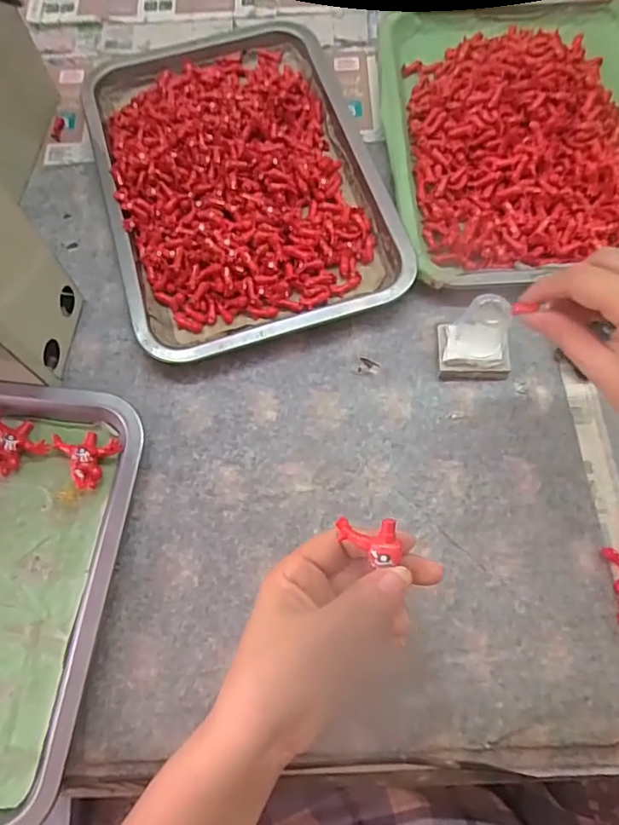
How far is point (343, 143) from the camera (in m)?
0.449
